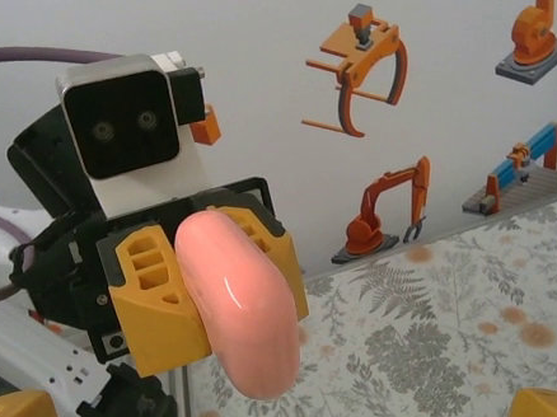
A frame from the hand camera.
1. From where this photo was taken, how far away is the surface at x=396, y=23? Report lengths in inches. Answer in a sentence.
The camera is 27.4 in from the surface at x=396, y=23.
2. From where this photo was taken, how far away is the surface at x=3, y=90? Report lengths in inches. Answer in a sentence.
The camera is 24.8 in from the surface at x=3, y=90.
3. From where this photo was taken, how far away is the surface at x=93, y=168? Report lengths in inches. Answer in a sentence.
The camera is 8.1 in from the surface at x=93, y=168.
4. From where this photo was taken, how far away is the surface at x=518, y=45? Report lengths in inches. Answer in a sentence.
The camera is 29.6 in from the surface at x=518, y=45.
5. From where this photo was taken, how far away is the surface at x=36, y=76? Report lengths in inches. Answer in a sentence.
The camera is 24.9 in from the surface at x=36, y=76.
6. From where this photo was taken, how far away is the surface at x=330, y=411? Report lengths in inches. Answer in a sentence.
The camera is 22.6 in from the surface at x=330, y=411.
7. Work out how far the surface at x=518, y=45 is from the surface at x=396, y=23. Report lengths in inches. Tell me briefly.
~8.0 in
8. Report the depth value at the surface at x=458, y=312. Report lengths in inches. Tell me briefly.
Somewhere near 25.8 in.
